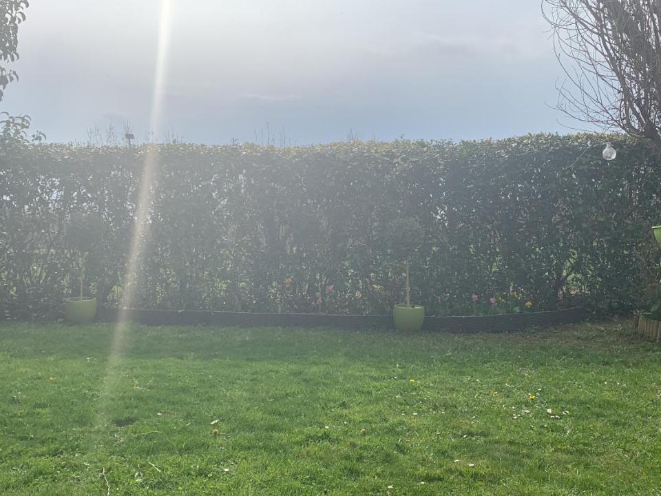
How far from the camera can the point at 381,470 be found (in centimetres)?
321

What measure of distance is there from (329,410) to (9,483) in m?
2.09

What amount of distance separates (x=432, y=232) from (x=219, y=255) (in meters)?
3.21

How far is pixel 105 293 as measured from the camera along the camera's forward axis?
349 inches

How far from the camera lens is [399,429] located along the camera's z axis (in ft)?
12.5

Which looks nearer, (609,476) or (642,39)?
(609,476)

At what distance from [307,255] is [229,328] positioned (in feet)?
5.16

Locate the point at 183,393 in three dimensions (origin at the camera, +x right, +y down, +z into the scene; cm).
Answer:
(-122, 120, 464)

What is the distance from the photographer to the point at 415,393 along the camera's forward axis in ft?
15.2

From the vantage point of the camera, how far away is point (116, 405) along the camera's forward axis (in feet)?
14.0

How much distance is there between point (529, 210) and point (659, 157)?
6.16ft

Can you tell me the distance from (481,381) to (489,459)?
172 centimetres

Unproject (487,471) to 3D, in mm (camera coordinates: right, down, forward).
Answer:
(889, 1263, 3192)

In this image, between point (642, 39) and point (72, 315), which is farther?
point (72, 315)

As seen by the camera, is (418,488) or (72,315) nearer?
(418,488)

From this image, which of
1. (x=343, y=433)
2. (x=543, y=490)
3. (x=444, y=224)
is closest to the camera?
(x=543, y=490)

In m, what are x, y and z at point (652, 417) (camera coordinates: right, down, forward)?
(2.29, 1.20, 4.03)

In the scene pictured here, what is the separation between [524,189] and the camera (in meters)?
8.07

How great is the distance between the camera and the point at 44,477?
10.3 feet

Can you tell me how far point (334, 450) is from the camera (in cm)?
347

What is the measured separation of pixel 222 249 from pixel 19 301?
3.33 m

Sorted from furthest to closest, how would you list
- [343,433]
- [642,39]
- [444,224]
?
[444,224], [642,39], [343,433]

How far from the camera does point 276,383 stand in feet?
16.2
